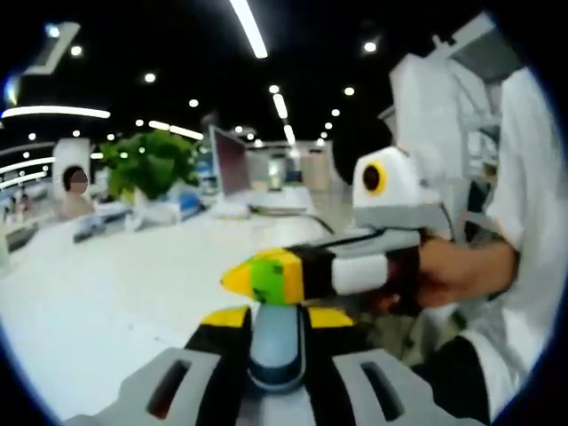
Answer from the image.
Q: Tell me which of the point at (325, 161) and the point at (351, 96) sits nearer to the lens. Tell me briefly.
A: The point at (351, 96), by the look of it.
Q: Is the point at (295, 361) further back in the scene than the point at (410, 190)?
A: no
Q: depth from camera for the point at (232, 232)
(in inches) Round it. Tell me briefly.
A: That's 14 inches.
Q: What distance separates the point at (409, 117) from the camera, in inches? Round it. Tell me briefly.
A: Looks like 71 inches.
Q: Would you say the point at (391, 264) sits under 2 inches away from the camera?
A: no
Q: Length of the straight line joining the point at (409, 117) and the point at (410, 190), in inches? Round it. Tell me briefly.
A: I get 105 inches.
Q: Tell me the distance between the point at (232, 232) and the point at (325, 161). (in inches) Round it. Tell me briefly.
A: 202 inches or so.
